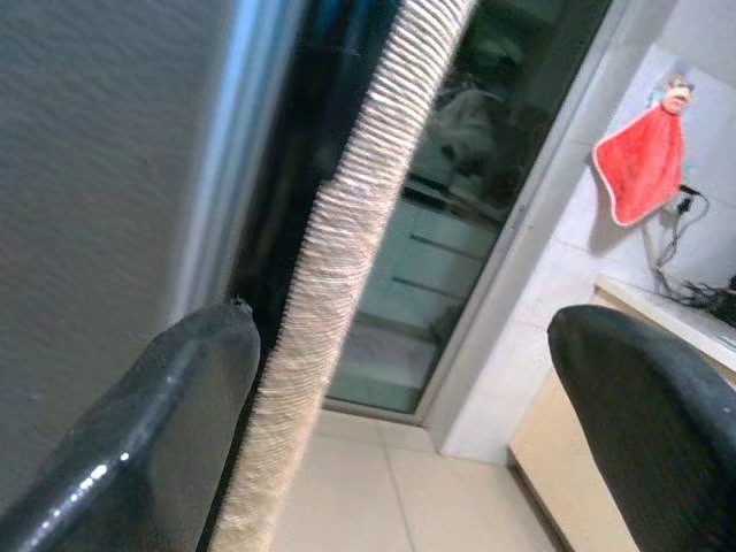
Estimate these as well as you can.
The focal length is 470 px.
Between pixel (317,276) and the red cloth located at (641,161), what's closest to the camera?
That's pixel (317,276).
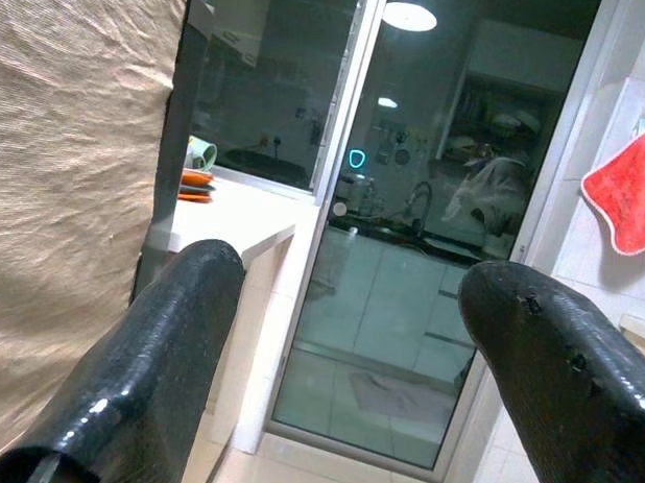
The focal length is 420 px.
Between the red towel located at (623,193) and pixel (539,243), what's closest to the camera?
That's the red towel located at (623,193).
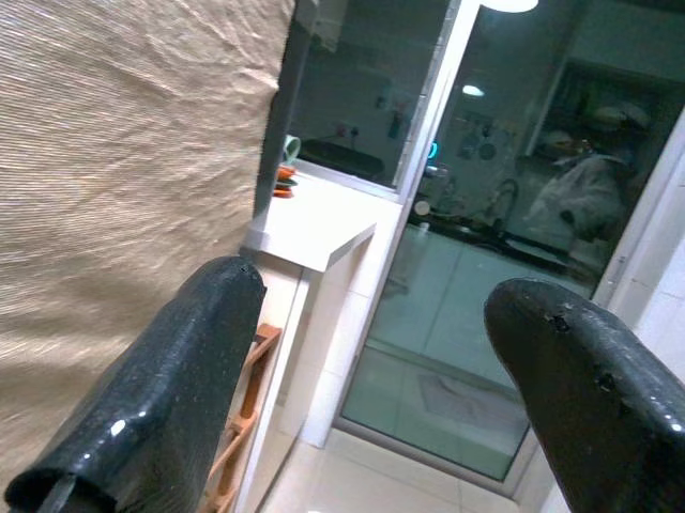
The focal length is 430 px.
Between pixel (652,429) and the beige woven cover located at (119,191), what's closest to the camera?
That's pixel (652,429).
